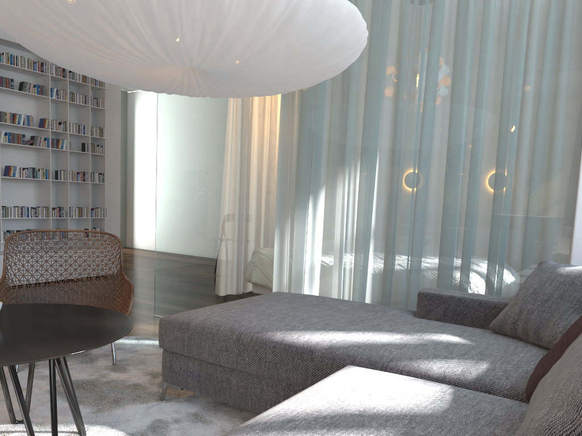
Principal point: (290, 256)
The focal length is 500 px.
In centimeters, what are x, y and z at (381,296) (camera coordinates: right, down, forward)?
(53, 24, 294)

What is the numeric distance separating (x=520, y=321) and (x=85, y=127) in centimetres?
508

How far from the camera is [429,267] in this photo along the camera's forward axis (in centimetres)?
277

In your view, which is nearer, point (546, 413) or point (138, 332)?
point (546, 413)

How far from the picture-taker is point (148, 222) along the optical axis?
28.9 ft

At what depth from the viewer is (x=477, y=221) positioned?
262 centimetres

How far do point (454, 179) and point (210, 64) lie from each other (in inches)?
57.1

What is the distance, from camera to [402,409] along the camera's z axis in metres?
1.28

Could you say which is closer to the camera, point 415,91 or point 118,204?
point 415,91

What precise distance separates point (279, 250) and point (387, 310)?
1.03 m

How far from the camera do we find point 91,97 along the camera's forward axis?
560 cm

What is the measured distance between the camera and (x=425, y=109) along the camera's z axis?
273cm

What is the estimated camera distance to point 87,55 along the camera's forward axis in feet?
6.00

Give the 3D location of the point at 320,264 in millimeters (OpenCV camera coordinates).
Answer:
(184, 53, 3152)

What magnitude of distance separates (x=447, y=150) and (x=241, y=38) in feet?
4.72

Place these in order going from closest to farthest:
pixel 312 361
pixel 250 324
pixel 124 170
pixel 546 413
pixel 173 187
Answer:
pixel 546 413 < pixel 312 361 < pixel 250 324 < pixel 173 187 < pixel 124 170

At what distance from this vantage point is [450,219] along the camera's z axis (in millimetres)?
2688

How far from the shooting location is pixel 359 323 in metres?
2.18

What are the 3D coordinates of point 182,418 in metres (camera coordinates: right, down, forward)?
(-0.46, 0.70, 2.15)

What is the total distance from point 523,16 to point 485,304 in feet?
4.63

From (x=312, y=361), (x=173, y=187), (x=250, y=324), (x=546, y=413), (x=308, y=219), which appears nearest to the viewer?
(x=546, y=413)

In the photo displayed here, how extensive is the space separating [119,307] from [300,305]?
1234mm

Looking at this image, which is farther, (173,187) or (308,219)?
(173,187)
